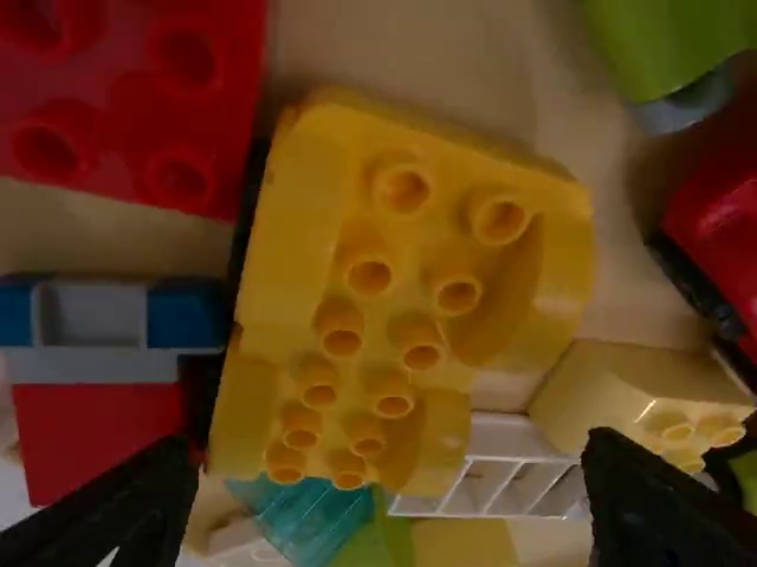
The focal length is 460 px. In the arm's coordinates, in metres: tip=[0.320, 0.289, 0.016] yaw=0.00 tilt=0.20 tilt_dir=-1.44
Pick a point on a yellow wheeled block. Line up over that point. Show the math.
Yellow wheeled block: pixel (419, 259)
Spot straight below the gripper: (389, 420)
Error right in the image ≈ 0.005 m
Error up in the image ≈ 0.041 m
Image right, in the arm's axes = (cos(yaw), sin(yaw)) = (cos(0.00), sin(0.00)) = (1.000, 0.000)
Image up, in the arm's axes = (-sin(yaw), cos(yaw)) = (0.000, 1.000)
Move = error right × image right + error up × image up = 0.005 × (1.000, 0.000) + 0.041 × (0.000, 1.000) = (0.005, 0.041) m
Goal = tip + move = (0.320, 0.289) + (0.005, 0.041) = (0.325, 0.330) m
Length of the move = √(0.005² + 0.041²) = 0.041 m
Lined up to begin with (within 0.02 m)? 0.041 ≥ 0.02, so no
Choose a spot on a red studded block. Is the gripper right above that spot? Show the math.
Red studded block: pixel (127, 95)
Spot straight below the gripper: (389, 420)
Error right in the image ≈ -0.034 m
Error up in the image ≈ 0.069 m
Image right, in the arm's axes = (cos(yaw), sin(yaw)) = (cos(0.00), sin(0.00)) = (1.000, 0.000)
Image up, in the arm's axes = (-sin(yaw), cos(yaw)) = (0.000, 1.000)
Move = error right × image right + error up × image up = -0.034 × (1.000, 0.000) + 0.069 × (0.000, 1.000) = (-0.034, 0.069) m
Goal = tip + move = (0.320, 0.289) + (-0.034, 0.069) = (0.286, 0.358) m
Length of the move = √((-0.034)² + 0.069²) = 0.077 m
Lined up (within 0.02 m)? 0.077 ≥ 0.02, so no
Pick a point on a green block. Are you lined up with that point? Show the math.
Green block: pixel (658, 44)
Spot straight below the gripper: (389, 420)
Error right in the image ≈ 0.040 m
Error up in the image ≈ 0.073 m
Image right, in the arm's axes = (cos(yaw), sin(yaw)) = (cos(0.00), sin(0.00)) = (1.000, 0.000)
Image up, in the arm's axes = (-sin(yaw), cos(yaw)) = (0.000, 1.000)
Move = error right × image right + error up × image up = 0.040 × (1.000, 0.000) + 0.073 × (0.000, 1.000) = (0.040, 0.073) m
Goal = tip + move = (0.320, 0.289) + (0.040, 0.073) = (0.360, 0.362) m
Length of the move = √(0.040² + 0.073²) = 0.083 m
Lined up (within 0.02 m)? 0.083 ≥ 0.02, so no
